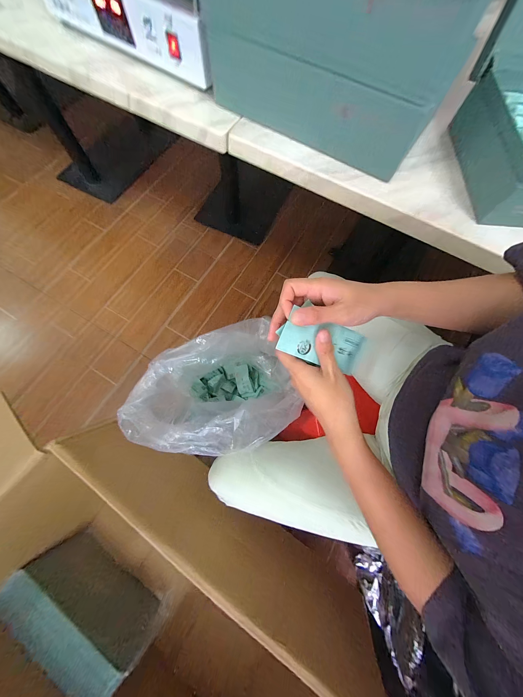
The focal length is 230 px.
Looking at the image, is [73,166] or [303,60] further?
[73,166]

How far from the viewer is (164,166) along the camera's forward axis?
130.1cm

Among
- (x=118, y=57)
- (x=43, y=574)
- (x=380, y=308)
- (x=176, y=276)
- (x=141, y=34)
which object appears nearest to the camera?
(x=380, y=308)

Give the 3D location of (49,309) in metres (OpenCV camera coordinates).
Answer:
(-0.974, -0.177, 1.081)

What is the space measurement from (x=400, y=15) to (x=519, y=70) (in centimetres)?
29.4

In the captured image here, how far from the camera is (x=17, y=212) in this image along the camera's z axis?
3.999ft

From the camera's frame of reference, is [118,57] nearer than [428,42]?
No

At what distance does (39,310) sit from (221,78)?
120.1 cm

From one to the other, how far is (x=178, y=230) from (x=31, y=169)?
2.912ft

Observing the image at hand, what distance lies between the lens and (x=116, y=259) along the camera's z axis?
46.59 inches

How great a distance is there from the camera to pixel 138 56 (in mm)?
458

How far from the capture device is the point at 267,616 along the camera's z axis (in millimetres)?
389

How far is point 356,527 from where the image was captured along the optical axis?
1.216 ft

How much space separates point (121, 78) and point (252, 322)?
538mm

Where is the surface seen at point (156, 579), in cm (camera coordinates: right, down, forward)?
(-35.3, 77.5, 78.7)

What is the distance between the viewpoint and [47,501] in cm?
81.3

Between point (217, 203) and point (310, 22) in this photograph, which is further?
point (217, 203)

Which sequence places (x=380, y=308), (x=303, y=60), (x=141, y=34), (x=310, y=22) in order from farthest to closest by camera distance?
(x=141, y=34) > (x=303, y=60) > (x=310, y=22) > (x=380, y=308)

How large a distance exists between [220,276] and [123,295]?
18.00 inches

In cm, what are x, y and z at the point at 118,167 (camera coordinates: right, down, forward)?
(-77.6, -98.4, 127.8)

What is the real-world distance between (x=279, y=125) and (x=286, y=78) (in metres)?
0.060

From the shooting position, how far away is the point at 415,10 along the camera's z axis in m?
0.255

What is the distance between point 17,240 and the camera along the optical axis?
1183 millimetres
